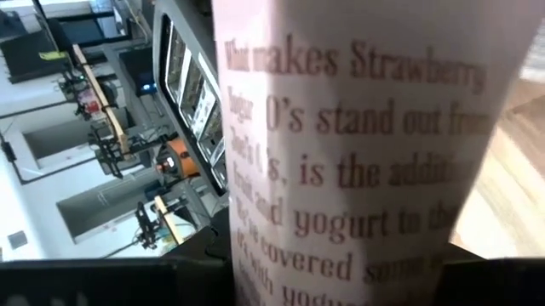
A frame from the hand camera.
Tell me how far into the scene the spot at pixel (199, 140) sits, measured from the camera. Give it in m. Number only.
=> 0.40
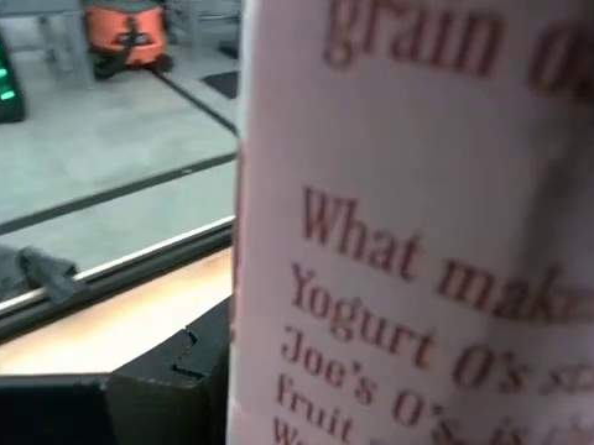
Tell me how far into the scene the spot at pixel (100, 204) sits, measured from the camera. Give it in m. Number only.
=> 1.77
